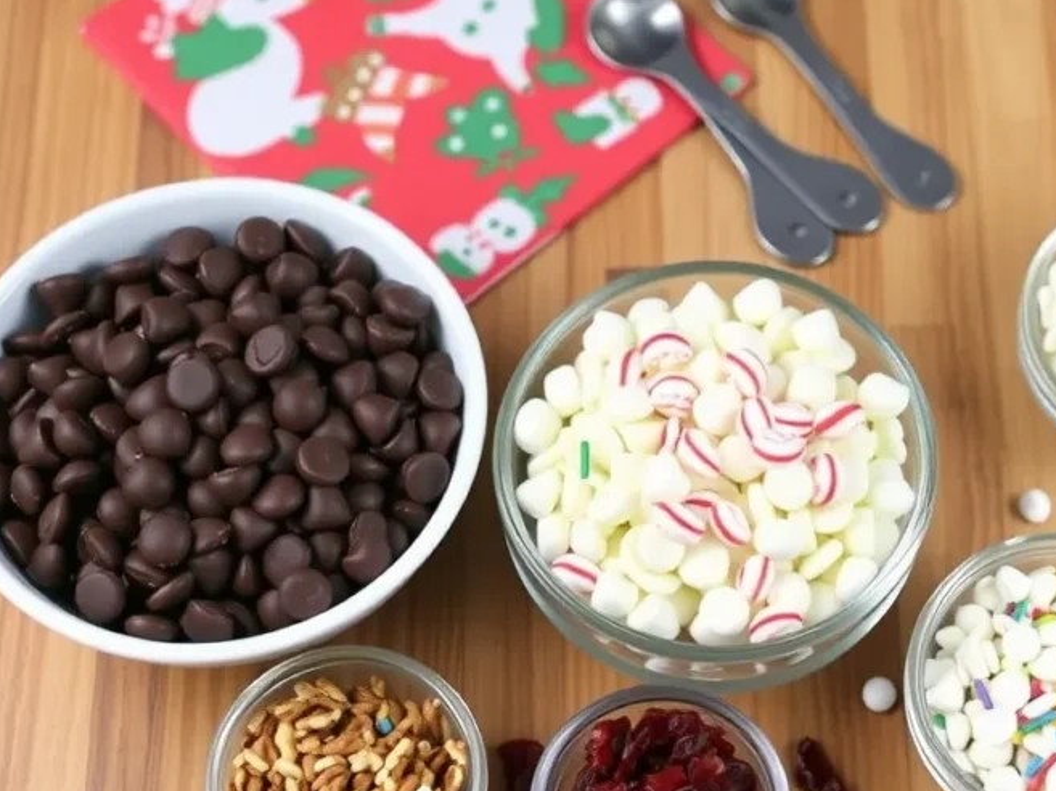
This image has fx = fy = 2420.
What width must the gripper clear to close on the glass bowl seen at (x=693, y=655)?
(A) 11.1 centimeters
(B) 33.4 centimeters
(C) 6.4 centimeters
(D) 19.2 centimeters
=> A
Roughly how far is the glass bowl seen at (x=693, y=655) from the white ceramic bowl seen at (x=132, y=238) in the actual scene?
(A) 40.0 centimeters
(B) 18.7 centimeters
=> B
